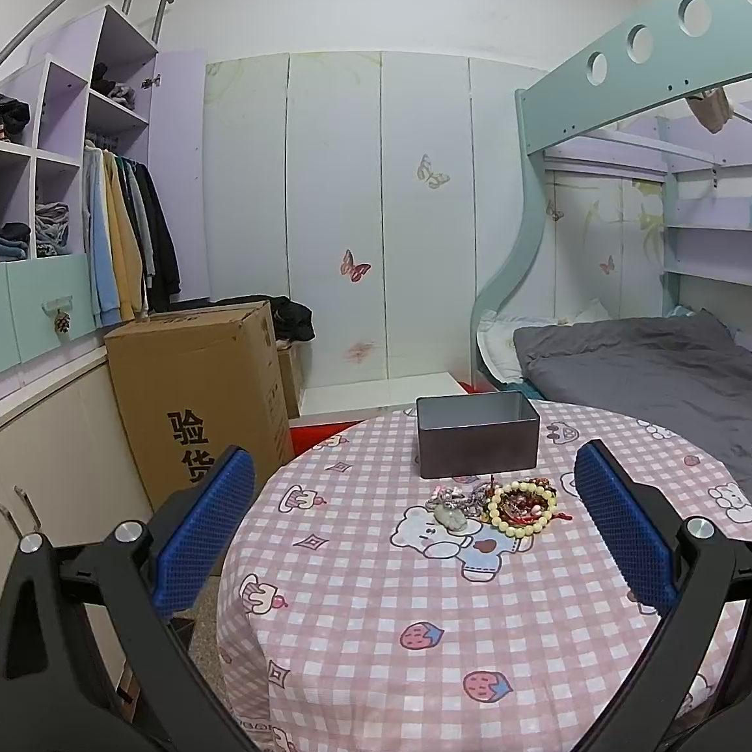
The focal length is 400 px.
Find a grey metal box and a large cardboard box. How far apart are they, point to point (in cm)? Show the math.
Grey metal box: pixel (475, 432), depth: about 43.8 cm
Large cardboard box: pixel (197, 379), depth: about 89.5 cm
Offset across the image: about 60.8 cm
Depth offset = 89.5 - 43.8 = 45.7 cm
Distance = sqrt(offset across the image^2 + depth offset^2) = sqrt(60.8^2 + 45.7^2) = 76.1 cm
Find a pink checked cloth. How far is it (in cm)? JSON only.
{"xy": [471, 658], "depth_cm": 20.8}
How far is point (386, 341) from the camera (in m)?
1.702
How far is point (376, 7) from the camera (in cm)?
138.1
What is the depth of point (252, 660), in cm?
22.4
